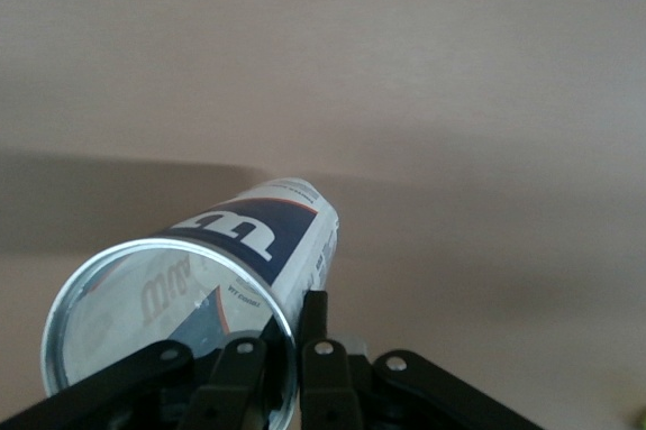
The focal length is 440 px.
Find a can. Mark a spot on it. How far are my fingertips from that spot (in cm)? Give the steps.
Where the fingertips would meet: at (302, 333), depth ~ 16.4 cm
Can: at (205, 282), depth ~ 18.8 cm
Ahead = object depth - fingertip depth = 18.8 - 16.4 = 2.4 cm
Right of the fingertips ~ -4.4 cm
Down from the fingertips ~ -1.3 cm
Straight-line distance = sqrt(ahead**2 + right**2 + down**2) = sqrt(2.4**2 + (-4.4)**2 + (-1.3)**2) = 5.2 cm
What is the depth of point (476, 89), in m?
0.408
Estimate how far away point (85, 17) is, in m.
0.310
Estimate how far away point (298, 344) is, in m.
0.128
